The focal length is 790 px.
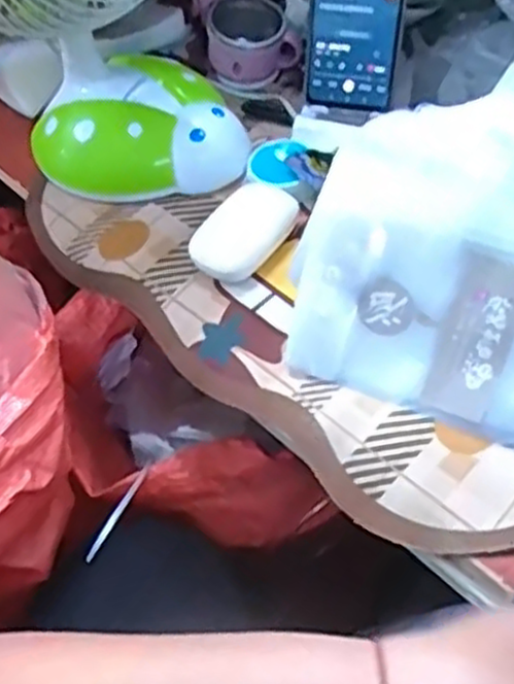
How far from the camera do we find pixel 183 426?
755 mm

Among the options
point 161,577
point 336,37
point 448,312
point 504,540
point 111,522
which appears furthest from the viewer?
point 161,577

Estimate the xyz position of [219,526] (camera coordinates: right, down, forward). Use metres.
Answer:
(-0.032, 0.159, 0.682)

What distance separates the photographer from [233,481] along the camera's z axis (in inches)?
24.67

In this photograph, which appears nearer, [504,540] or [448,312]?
[504,540]

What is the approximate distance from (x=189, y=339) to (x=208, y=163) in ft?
0.527

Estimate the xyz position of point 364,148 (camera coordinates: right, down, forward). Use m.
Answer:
(0.069, -0.125, 0.514)

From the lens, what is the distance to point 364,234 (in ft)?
1.689

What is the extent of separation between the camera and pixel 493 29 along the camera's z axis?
0.641 meters

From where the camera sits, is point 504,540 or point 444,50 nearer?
point 504,540

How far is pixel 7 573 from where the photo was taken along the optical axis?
0.559 m

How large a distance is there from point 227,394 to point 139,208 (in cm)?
19.2

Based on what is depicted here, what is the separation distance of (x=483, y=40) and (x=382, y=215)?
233mm

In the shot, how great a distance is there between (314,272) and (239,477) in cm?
18.8

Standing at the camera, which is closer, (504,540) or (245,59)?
(504,540)

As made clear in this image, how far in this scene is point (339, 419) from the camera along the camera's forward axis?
0.525m

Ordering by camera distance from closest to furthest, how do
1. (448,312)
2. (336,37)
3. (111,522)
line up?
(448,312)
(111,522)
(336,37)

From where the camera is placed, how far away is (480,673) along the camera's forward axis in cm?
32.7

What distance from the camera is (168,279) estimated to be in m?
0.609

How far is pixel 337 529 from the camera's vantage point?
0.817 meters

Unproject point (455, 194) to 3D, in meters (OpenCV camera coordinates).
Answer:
(0.124, -0.092, 0.498)

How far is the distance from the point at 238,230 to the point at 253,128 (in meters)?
0.142

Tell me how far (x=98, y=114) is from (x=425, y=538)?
430 mm
